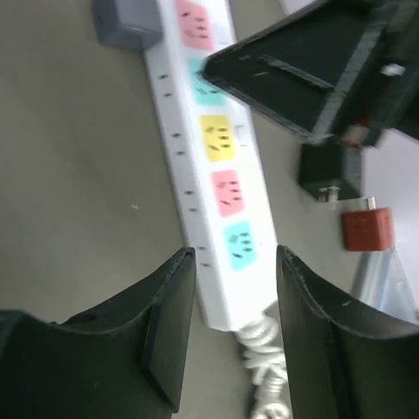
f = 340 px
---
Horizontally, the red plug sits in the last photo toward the right.
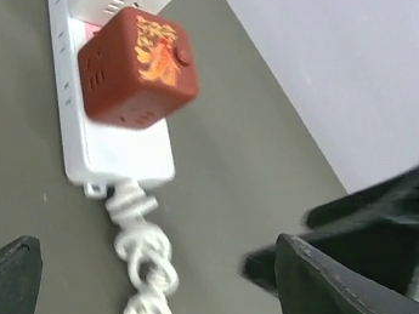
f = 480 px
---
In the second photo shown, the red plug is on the left.
